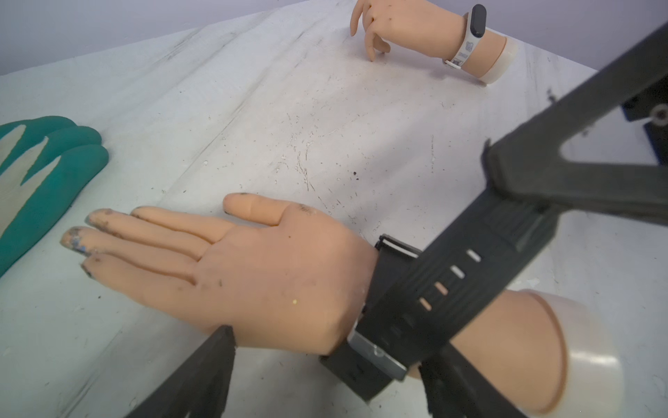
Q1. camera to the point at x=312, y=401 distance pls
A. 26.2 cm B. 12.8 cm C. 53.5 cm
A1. B.

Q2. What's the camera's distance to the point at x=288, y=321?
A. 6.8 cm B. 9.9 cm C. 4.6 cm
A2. B.

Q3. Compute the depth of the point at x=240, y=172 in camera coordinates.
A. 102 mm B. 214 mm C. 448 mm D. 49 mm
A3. B.

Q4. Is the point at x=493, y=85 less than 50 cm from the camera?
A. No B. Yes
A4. B.

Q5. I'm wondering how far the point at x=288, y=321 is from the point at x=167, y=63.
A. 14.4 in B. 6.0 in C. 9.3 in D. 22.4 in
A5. A.

